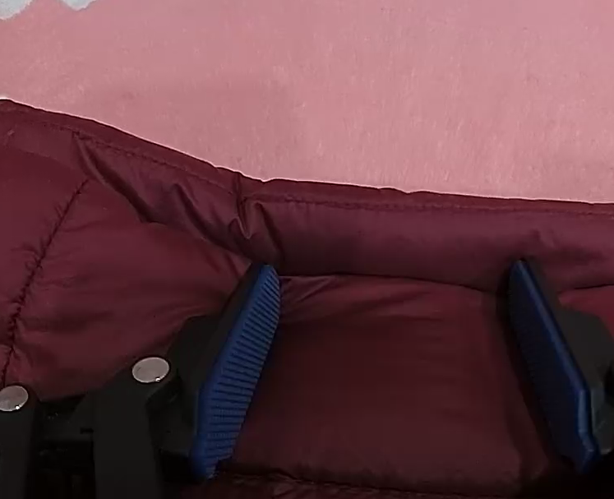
The segment joining the surface at (253,374) and the pink blanket at (390,0) has a length of 19 cm.
The 3D distance between the surface at (108,172) and the surface at (553,266) comes to 11 cm.
Between the surface at (70,251) and the pink blanket at (390,0), the one that lies farther from the camera is the pink blanket at (390,0).
